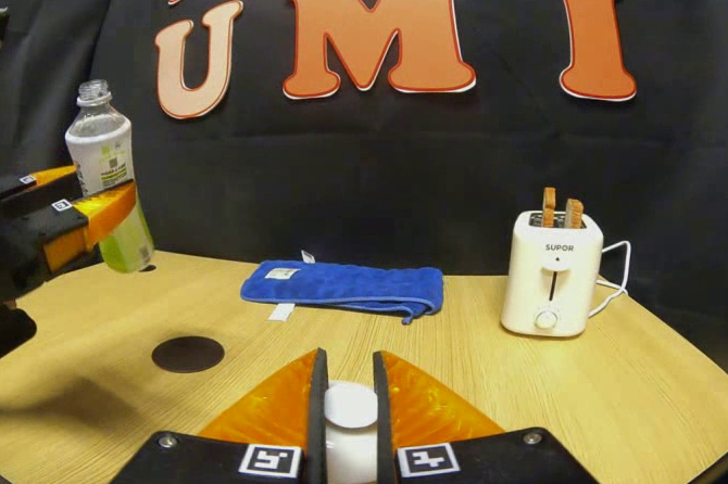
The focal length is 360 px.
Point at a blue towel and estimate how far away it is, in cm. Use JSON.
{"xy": [359, 288], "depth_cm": 59.1}
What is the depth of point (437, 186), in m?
0.604
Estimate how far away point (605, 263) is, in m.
0.531
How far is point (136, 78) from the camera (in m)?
0.748
